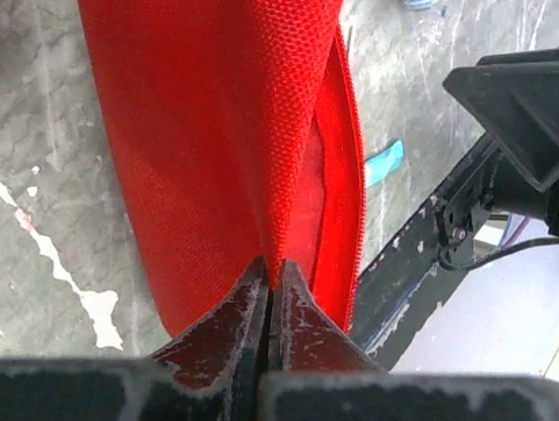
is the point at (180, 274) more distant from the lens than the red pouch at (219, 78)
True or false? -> True
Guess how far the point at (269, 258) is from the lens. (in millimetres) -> 130mm
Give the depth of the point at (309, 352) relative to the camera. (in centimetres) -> 8.3cm
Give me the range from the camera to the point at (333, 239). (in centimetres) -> 18.7cm
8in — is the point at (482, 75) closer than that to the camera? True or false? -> False
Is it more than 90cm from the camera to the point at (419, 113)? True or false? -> False
